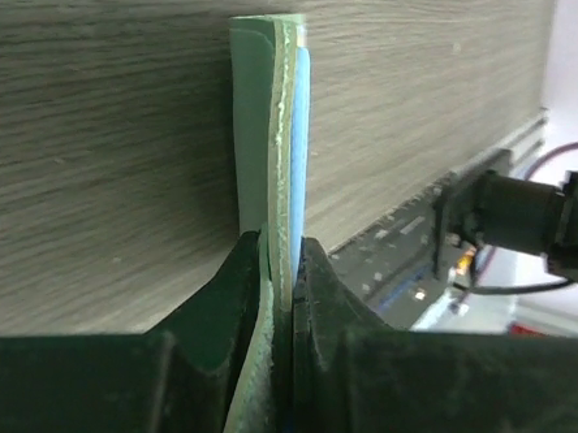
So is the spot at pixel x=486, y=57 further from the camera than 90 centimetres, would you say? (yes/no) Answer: no
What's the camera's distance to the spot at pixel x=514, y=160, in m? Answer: approx. 0.62 metres
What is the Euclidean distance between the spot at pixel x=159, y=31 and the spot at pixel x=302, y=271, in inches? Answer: approx. 4 inches
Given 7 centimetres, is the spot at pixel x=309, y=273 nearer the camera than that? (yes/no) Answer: no
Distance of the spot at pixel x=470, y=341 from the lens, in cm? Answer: approx. 3 centimetres
